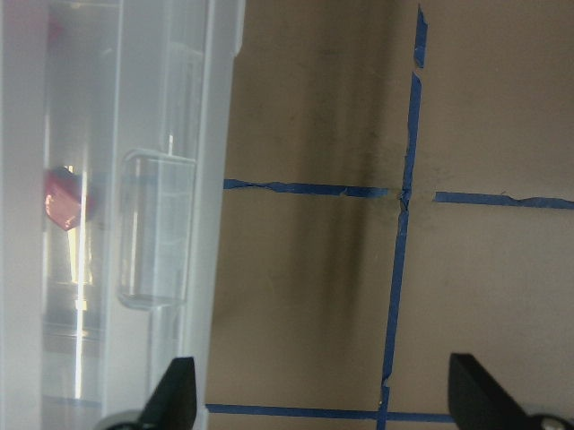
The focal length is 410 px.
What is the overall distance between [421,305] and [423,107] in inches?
7.77

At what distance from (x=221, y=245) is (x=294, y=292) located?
0.09 metres

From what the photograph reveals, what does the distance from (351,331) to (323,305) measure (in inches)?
1.60

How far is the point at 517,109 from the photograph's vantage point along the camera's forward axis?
396 mm

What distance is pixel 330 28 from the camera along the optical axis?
1.255 feet

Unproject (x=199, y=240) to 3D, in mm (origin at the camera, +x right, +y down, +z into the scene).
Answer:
(-52, 16, 231)

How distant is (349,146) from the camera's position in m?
0.40

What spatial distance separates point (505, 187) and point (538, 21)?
15.8 centimetres

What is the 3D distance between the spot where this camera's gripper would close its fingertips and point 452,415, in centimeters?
4.9

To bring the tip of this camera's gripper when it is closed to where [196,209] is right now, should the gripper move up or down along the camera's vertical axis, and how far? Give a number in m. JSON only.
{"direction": "up", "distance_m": 0.062}

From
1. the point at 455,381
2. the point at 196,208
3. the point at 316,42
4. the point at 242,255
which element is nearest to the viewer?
the point at 455,381

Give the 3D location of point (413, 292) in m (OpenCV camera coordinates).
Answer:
(0.124, 0.082, 0.423)

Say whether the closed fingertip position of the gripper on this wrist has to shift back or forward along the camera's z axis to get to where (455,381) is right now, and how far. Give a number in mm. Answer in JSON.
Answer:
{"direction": "back", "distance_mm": 20}

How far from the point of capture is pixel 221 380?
0.43 meters

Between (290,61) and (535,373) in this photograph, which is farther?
(535,373)

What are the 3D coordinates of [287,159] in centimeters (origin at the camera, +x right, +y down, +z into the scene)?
(-0.5, -5.1, 40.0)

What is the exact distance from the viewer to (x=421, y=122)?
15.63 inches

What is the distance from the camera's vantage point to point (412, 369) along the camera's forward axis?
1.433 ft

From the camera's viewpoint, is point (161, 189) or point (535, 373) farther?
point (535, 373)

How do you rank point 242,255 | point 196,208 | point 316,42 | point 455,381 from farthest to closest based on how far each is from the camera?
point 242,255
point 316,42
point 196,208
point 455,381

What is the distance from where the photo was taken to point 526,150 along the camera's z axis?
403mm

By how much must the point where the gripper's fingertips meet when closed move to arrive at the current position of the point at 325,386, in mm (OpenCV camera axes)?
(24, 125, 278)

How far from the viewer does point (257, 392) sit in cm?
43.8

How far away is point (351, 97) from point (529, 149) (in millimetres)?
182

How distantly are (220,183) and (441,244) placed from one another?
26.5 centimetres

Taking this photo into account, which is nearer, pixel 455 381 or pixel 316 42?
pixel 455 381

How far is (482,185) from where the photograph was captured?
407 millimetres
